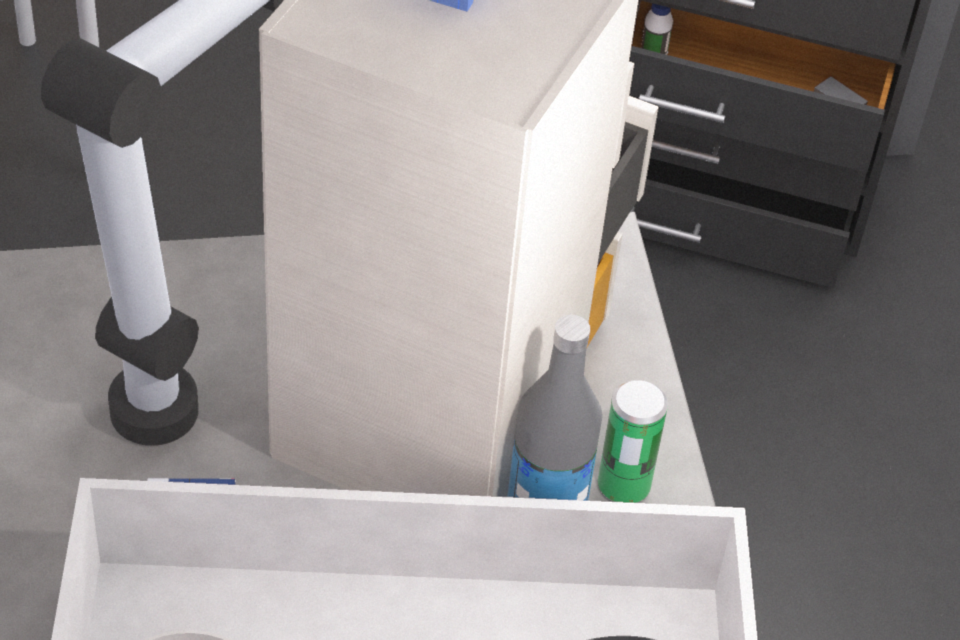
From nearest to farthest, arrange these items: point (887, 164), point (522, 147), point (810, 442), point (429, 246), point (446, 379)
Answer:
point (522, 147)
point (429, 246)
point (446, 379)
point (810, 442)
point (887, 164)

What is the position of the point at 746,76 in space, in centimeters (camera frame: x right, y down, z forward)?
(39.7, -36.2, 301.0)

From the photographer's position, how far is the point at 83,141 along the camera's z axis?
1690 millimetres

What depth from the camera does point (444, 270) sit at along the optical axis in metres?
1.683

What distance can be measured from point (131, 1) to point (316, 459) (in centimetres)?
191.6

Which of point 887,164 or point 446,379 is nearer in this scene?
point 446,379

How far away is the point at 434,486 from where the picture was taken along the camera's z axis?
1.901 m

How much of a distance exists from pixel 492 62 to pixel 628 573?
556 millimetres

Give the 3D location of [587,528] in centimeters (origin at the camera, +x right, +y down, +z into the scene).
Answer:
(9.8, 19.0, 184.5)

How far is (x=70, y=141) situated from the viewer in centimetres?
342.1

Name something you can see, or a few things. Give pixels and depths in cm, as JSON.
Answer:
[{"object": "can", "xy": [632, 441], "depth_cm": 190.2}]

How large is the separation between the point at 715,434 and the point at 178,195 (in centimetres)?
97.7

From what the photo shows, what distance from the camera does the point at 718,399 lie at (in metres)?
3.130

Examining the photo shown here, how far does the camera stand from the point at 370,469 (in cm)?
192.9

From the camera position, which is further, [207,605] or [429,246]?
[207,605]

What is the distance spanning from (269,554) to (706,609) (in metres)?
0.413

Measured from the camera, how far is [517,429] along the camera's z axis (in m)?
1.819

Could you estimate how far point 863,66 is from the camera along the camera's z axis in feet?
10.407
